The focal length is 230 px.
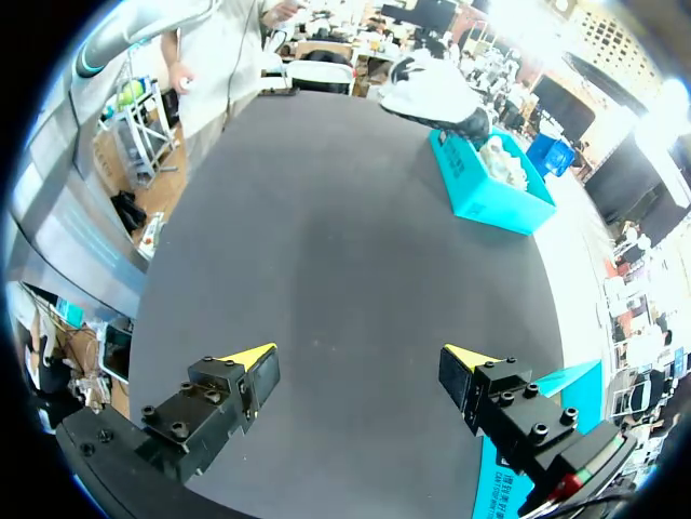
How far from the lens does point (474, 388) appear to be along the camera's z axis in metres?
0.07

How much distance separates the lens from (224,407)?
5.2 cm

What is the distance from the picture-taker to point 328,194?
0.45 m

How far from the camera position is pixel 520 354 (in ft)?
1.24

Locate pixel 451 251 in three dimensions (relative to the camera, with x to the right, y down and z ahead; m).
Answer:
(0.191, -0.031, 0.452)

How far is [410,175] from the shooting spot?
53.7cm

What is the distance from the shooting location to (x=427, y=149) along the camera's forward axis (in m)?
0.62

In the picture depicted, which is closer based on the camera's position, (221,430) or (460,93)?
(221,430)

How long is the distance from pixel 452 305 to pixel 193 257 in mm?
485

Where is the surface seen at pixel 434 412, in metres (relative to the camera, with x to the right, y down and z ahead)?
(0.120, 0.238, 0.300)

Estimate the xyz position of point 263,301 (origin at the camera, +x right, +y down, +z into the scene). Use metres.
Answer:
(-0.151, 0.055, 0.330)

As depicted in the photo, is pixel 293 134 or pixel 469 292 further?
pixel 293 134

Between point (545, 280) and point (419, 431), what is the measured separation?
1.756 ft

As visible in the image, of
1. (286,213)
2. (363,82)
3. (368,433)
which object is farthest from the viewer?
(363,82)

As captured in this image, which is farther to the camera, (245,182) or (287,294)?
(245,182)

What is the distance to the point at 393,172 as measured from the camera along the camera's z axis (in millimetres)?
528

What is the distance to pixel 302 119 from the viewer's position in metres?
0.58

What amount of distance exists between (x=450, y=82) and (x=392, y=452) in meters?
0.49

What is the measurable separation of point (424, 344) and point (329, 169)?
0.42 meters

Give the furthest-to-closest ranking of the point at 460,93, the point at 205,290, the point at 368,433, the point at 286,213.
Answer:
the point at 286,213 → the point at 205,290 → the point at 368,433 → the point at 460,93

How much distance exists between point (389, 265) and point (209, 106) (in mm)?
947

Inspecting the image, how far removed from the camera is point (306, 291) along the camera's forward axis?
35.2 cm

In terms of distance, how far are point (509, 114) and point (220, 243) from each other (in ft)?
17.41
